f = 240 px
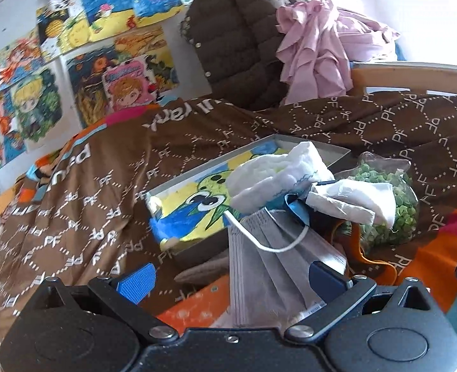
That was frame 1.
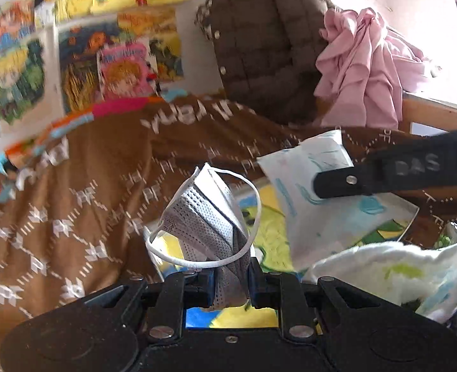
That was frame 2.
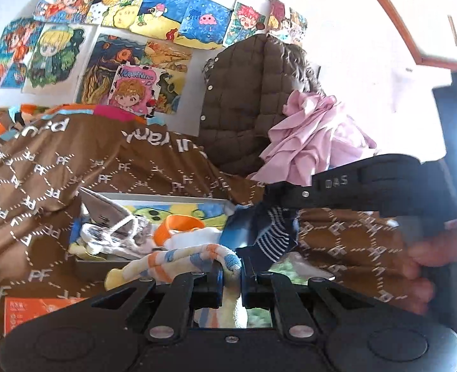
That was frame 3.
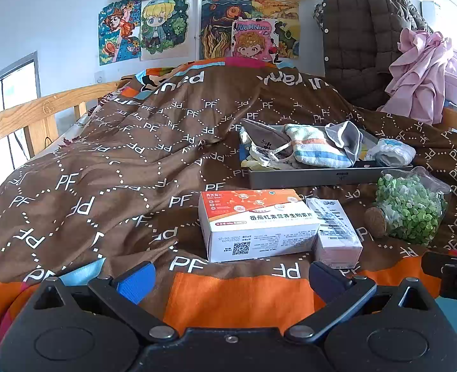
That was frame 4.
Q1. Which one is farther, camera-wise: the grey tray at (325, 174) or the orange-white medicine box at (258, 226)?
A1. grey tray

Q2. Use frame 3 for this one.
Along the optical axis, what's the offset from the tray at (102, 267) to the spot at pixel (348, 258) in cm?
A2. 11.4

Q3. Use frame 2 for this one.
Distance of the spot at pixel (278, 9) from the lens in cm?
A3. 61.0

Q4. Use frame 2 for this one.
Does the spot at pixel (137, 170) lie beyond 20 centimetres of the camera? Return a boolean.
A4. True

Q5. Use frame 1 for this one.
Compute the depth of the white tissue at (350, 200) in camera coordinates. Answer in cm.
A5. 18.4

